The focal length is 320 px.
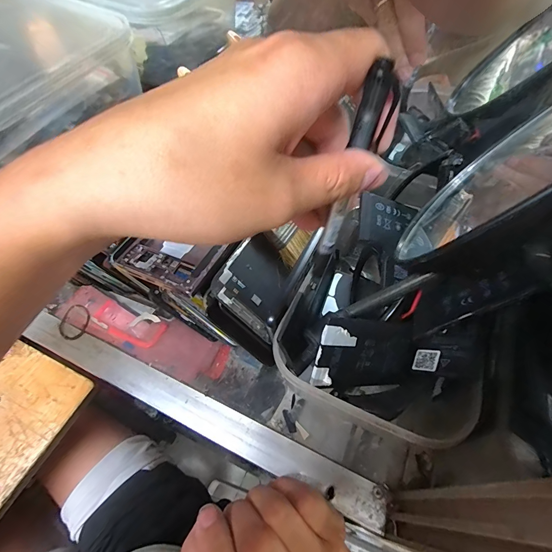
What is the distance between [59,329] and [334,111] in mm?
290

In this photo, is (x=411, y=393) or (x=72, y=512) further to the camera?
(x=72, y=512)

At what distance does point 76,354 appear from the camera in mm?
277

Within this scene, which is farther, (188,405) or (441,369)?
(188,405)

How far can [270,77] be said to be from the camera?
0.109m

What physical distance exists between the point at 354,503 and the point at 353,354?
0.323 feet

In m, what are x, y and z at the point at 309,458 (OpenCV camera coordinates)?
(0.024, 0.130, 0.231)

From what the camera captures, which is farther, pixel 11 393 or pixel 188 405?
pixel 11 393

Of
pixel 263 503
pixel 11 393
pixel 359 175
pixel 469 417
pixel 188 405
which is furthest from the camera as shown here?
pixel 11 393

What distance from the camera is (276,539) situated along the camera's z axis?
0.180m

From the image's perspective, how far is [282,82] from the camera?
0.110 metres

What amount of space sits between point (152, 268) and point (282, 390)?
14.0 cm

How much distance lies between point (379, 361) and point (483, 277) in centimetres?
8.5

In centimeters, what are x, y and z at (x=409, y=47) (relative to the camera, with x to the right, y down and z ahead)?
(11.9, -20.3, 28.9)

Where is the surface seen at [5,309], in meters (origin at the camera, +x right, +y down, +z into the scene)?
(-0.115, 0.015, 0.139)

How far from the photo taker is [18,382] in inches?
19.17

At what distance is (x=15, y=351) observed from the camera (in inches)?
20.11

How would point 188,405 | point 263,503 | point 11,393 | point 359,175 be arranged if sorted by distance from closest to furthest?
point 359,175 → point 263,503 → point 188,405 → point 11,393

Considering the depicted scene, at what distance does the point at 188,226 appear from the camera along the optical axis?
118 mm

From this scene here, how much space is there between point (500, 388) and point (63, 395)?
53.7 cm

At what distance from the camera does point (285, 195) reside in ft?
0.422

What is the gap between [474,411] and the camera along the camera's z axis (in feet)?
0.579
